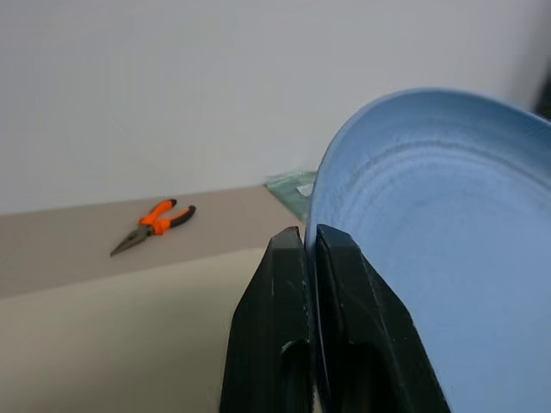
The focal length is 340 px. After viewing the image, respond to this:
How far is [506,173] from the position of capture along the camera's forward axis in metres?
0.173

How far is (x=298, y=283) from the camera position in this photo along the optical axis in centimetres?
6.8

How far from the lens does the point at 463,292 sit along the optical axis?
12.7 cm

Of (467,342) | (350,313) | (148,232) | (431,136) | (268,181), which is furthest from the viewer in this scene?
(268,181)

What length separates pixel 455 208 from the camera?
0.504ft

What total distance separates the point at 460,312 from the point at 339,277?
0.076 metres

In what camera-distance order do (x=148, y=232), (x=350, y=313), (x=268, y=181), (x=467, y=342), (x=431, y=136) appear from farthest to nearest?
(x=268, y=181), (x=148, y=232), (x=431, y=136), (x=467, y=342), (x=350, y=313)

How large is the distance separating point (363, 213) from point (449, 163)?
66mm

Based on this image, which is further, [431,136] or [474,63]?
[474,63]

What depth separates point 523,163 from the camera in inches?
6.88

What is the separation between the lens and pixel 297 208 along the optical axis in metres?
0.614

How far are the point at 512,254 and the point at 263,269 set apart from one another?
5.31 inches

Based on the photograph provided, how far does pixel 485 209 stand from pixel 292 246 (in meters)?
0.127

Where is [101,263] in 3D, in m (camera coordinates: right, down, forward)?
(-0.213, 0.067, 0.412)

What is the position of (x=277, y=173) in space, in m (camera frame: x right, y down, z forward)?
(0.003, -0.073, 0.704)

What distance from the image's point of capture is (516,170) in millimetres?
175

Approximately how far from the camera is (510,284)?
0.140m

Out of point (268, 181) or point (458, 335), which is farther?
point (268, 181)

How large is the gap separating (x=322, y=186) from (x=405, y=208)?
0.048 metres

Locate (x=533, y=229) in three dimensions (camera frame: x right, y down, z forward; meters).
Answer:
(0.127, 0.010, 0.166)

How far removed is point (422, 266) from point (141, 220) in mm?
458

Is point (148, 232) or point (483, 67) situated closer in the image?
point (148, 232)

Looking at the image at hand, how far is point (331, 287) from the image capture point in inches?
2.74
